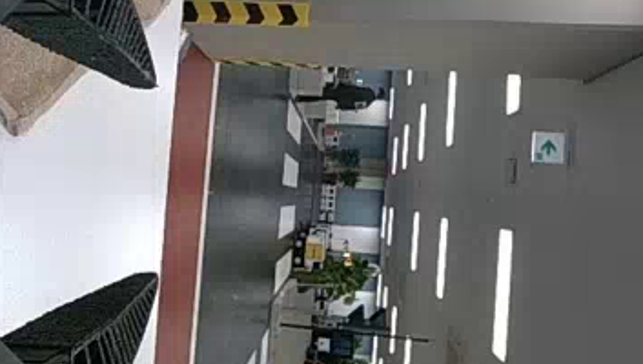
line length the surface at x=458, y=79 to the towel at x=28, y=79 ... 21.7 feet
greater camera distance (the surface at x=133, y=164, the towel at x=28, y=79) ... the surface at x=133, y=164
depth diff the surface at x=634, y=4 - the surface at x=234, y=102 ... -5.5 feet
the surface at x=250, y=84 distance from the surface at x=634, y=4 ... 10.6 feet
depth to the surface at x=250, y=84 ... 13.9 feet
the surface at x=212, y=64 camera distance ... 10.0 feet
